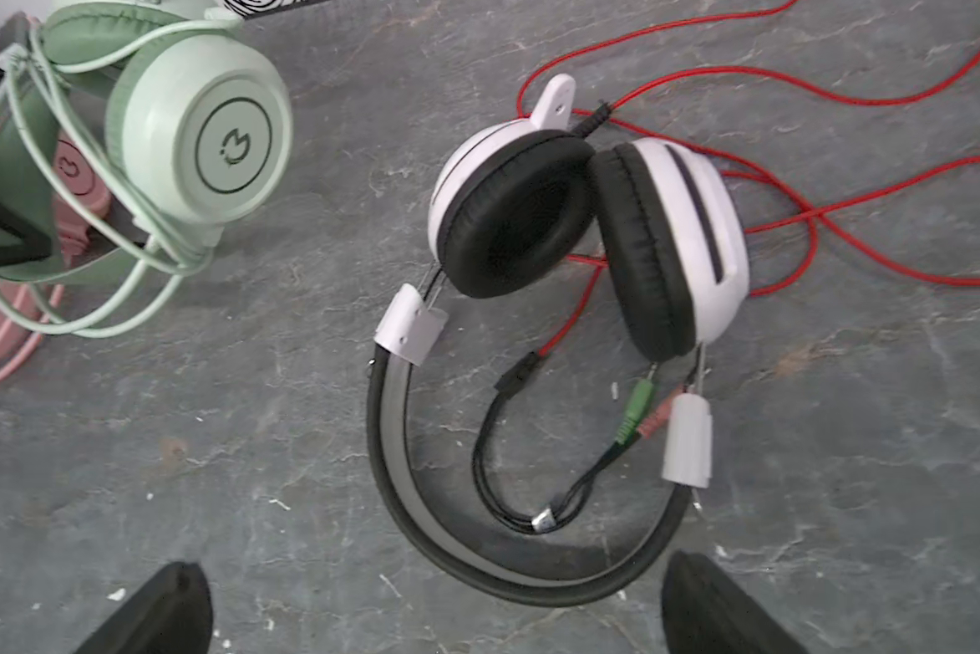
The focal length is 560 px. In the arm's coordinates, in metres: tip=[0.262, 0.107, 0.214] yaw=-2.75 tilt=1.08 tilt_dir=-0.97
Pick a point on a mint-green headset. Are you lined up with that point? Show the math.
Mint-green headset: at (137, 42)
Going straight down, the gripper lands at: (592, 623)
Gap right in the picture ≈ -0.169 m
Gap up in the picture ≈ 0.240 m
Picture right, in the arm's axes = (cos(yaw), sin(yaw)) = (cos(-2.75), sin(-2.75)) = (-0.924, -0.382)
Picture up, in the arm's axes = (-sin(yaw), cos(yaw)) = (0.382, -0.924)
Move = gap right × picture right + gap up × picture up = -0.169 × (-0.924, -0.382) + 0.240 × (0.382, -0.924) = (0.248, -0.157) m
Goal = tip + move = (0.262, 0.107) + (0.248, -0.157) = (0.510, -0.050) m
Length of the move = √(0.248² + (-0.157)²) = 0.294 m
Lined up (within 0.02 m)? 0.294 ≥ 0.02, so no
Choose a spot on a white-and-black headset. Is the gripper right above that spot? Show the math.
White-and-black headset: at (527, 181)
Going straight down, the gripper lands at: (592, 623)
Gap right in the picture ≈ 0.008 m, after correcting for the viewing angle (in raw pixels, the point is left of the landing spot)
Gap up in the picture ≈ 0.169 m
Picture right, in the arm's axes = (cos(yaw), sin(yaw)) = (cos(-2.75), sin(-2.75)) = (-0.924, -0.382)
Picture up, in the arm's axes = (-sin(yaw), cos(yaw)) = (0.382, -0.924)
Move = gap right × picture right + gap up × picture up = 0.008 × (-0.924, -0.382) + 0.169 × (0.382, -0.924) = (0.057, -0.159) m
Goal = tip + move = (0.262, 0.107) + (0.057, -0.159) = (0.319, -0.052) m
Length of the move = √(0.057² + (-0.159)²) = 0.169 m
Lined up (within 0.02 m)? 0.169 ≥ 0.02, so no
